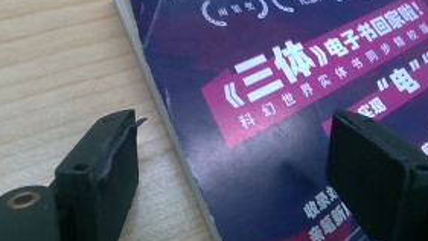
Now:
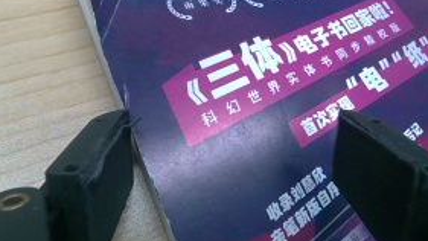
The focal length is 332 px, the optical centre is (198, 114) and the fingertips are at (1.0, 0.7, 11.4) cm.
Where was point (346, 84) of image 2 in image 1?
[377, 86]
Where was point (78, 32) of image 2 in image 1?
[118, 40]
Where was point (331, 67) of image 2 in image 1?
[362, 70]
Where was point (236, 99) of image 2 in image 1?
[271, 102]
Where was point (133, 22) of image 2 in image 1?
[171, 29]
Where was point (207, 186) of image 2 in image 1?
[248, 185]
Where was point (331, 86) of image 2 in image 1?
[362, 88]
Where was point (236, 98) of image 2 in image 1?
[271, 101]
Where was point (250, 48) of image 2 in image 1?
[282, 52]
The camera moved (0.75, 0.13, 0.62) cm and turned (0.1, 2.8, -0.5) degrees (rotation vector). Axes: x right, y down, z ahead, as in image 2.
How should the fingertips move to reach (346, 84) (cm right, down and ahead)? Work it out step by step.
Match in image 1: (377, 86)
Lens distortion: small
Corrected for the turn = (377, 86) rotated by (-0.1, -2.8, 0.5) degrees = (357, 89)
Disparity in x = 357 - 346 = 11 px
Pixels from centre = 357 - 198 = 159 px
Depth = (focal length · move right - pixels from centre · move ahead) / disparity = (332 · 0.75 - 159 · 0.62) / 11 = (249 - 98.58) / 11 = 150.42 / 11 = 13.7 cm
Right of the camera = (x - centre x) · depth / focal length = (346 - 198) · 13.7 / 332 = 6.1 cm
Down from the camera = (y - centre y) · depth / focal length = (84 - 114) · 13.7 / 332 = -1.2 cm
From the fingertips = (right, down, depth) - fingertips = (6.1, -1.2, 13.7) - (1.0, 0.7, 11.4) = (5.1, -1.9, 2.3) cm
Between the fingers? no
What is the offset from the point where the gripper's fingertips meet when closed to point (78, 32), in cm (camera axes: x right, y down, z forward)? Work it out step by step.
Match in image 1: (118, 40)
Lens distortion: small
Corrected for the turn = (118, 40) rotated by (-0.1, -2.8, 0.5) degrees = (101, 39)
Disparity in x = 101 - 78 = 23 px
Pixels from centre = 101 - 198 = -97 px
Depth = (focal length · move right - pixels from centre · move ahead) / disparity = (332 · 0.75 - (-97) · 0.62) / 23 = (249 - (-60.14)) / 23 = 309.14 / 23 = 13.4 cm
Right of the camera = (x - centre x) · depth / focal length = (78 - 198) · 13.4 / 332 = -4.8 cm
Down from the camera = (y - centre y) · depth / focal length = (32 - 114) · 13.4 / 332 = -3.3 cm
From the fingertips = (right, down, depth) - fingertips = (-4.8, -3.3, 13.4) - (1.0, 0.7, 11.4) = (-5.8, -4.0, 2.0) cm
Between the fingers? no
